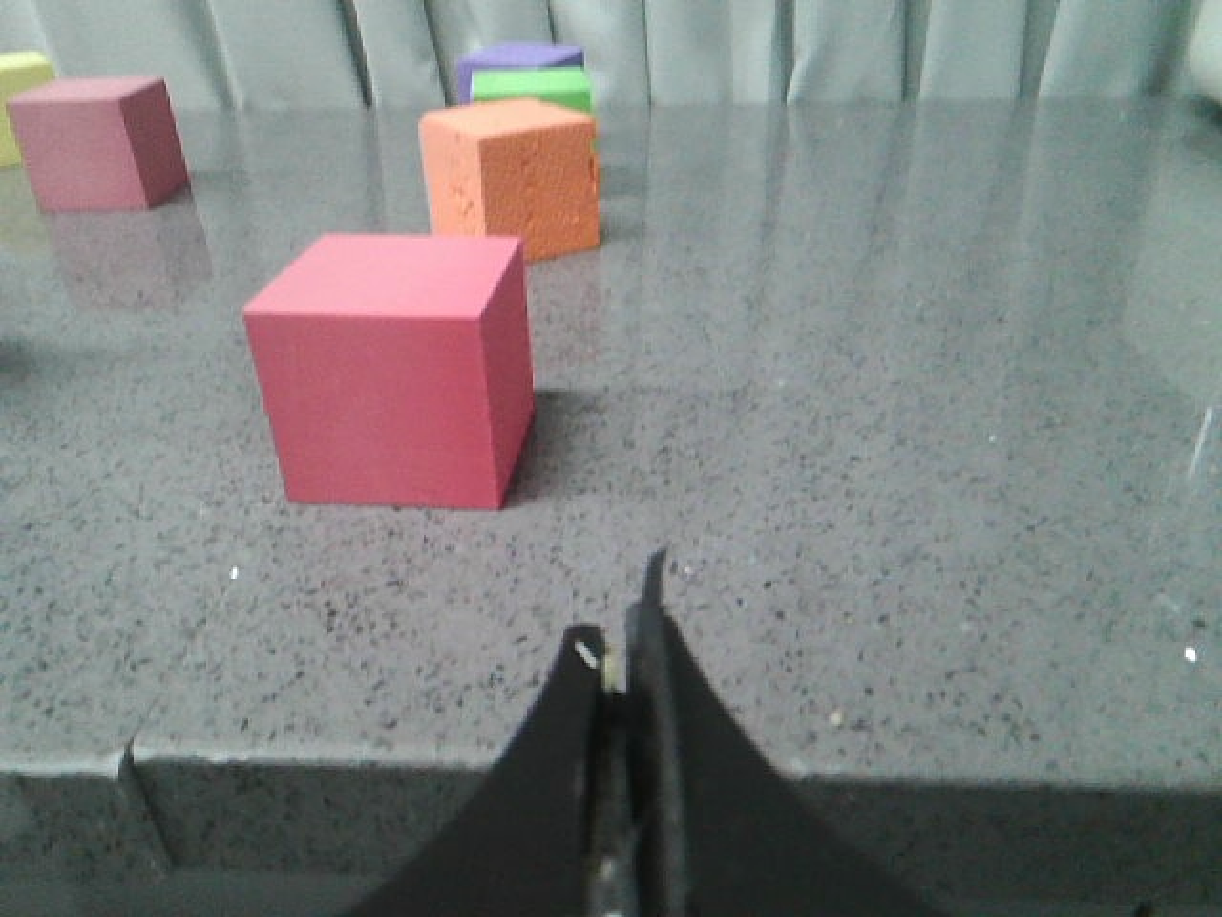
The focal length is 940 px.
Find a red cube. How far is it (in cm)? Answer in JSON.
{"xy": [388, 339], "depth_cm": 23.9}
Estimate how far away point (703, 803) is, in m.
0.075
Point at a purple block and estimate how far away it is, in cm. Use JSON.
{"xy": [510, 56], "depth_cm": 58.3}
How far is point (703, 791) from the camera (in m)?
0.076
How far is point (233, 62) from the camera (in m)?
0.733
